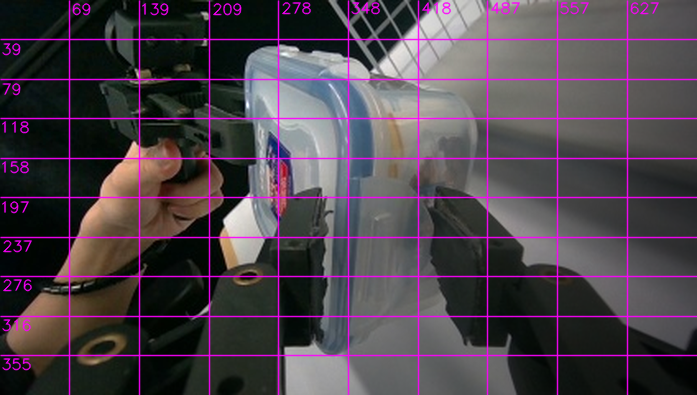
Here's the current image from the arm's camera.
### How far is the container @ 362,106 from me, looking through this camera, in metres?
around 0.087 m

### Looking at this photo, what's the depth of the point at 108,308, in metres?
around 0.326 m

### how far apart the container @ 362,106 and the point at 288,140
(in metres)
around 0.061 m

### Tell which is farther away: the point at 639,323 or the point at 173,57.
the point at 173,57

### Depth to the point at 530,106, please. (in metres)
around 0.276 m

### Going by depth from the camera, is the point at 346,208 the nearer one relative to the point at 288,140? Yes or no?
yes

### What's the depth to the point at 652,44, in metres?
around 0.241 m

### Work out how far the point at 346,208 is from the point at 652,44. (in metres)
around 0.277 m

